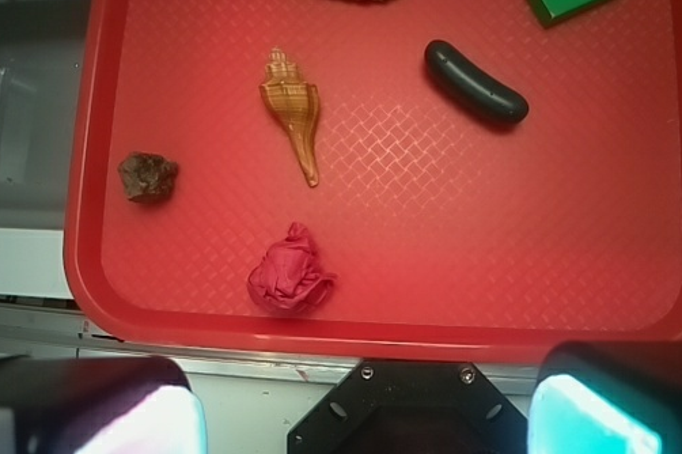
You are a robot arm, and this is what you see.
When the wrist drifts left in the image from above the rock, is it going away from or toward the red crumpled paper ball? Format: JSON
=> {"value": "away from"}
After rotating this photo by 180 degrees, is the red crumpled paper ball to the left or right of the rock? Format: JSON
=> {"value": "left"}
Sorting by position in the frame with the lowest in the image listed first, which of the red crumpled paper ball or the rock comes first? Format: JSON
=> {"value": "the red crumpled paper ball"}
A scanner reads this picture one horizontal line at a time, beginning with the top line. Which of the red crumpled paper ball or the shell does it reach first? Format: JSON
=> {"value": "the shell"}
